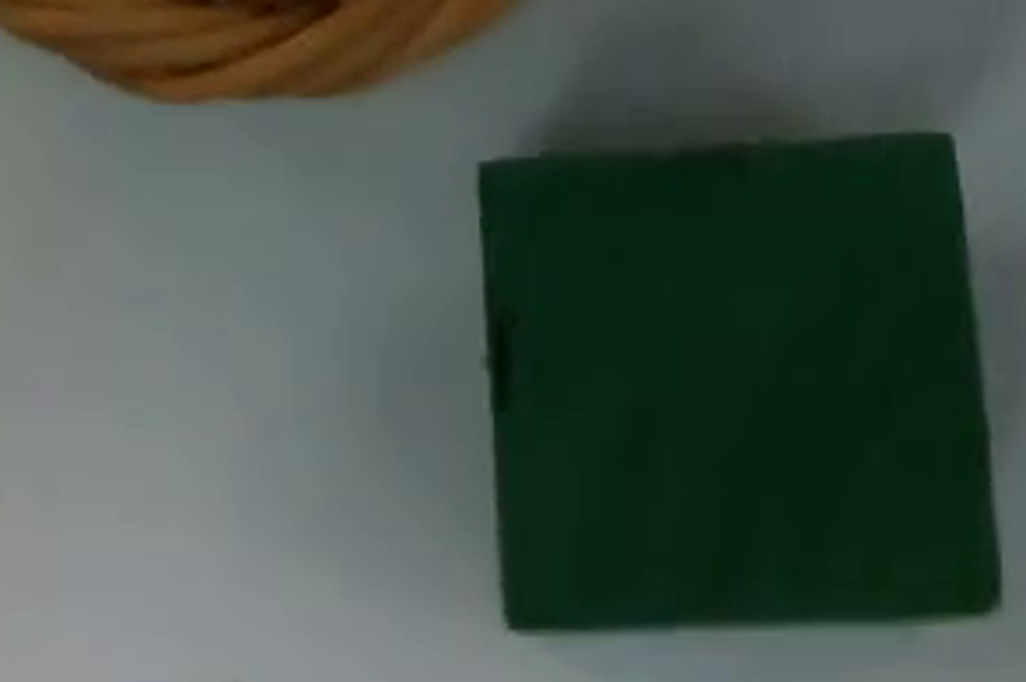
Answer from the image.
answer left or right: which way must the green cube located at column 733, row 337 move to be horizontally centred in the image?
left
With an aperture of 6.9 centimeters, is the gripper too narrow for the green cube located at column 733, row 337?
no
